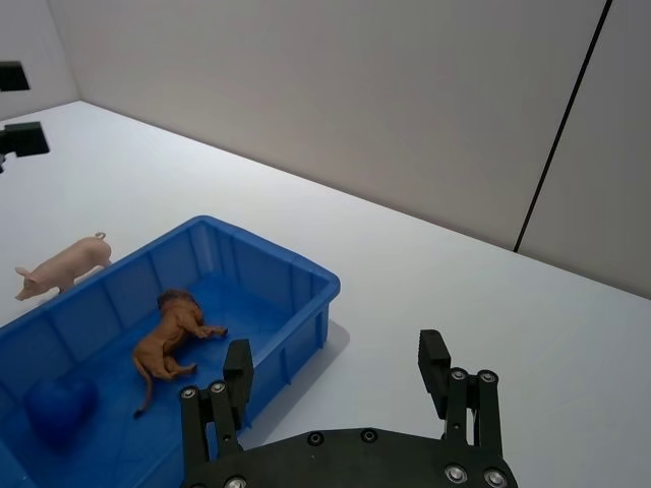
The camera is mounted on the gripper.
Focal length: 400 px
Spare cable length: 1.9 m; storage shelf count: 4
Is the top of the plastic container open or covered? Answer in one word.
Open

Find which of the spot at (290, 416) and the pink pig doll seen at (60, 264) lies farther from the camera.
The pink pig doll seen at (60, 264)

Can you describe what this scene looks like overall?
A blue plastic bin sits on a white surface with pale walls behind it, and it holds a brown lion figure and a blue heart-shaped object. A pink pig figure stands outside the bin. Black gripper fingers show at the bottom of the view, and more dark parts show at the left edge.

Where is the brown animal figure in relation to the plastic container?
The brown animal figure is inside the plastic container.

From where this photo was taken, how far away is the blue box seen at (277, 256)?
36.3 centimetres

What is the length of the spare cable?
The spare cable is 1.9 m long.

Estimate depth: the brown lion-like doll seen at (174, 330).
34.7 centimetres

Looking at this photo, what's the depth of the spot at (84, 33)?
78.9 centimetres

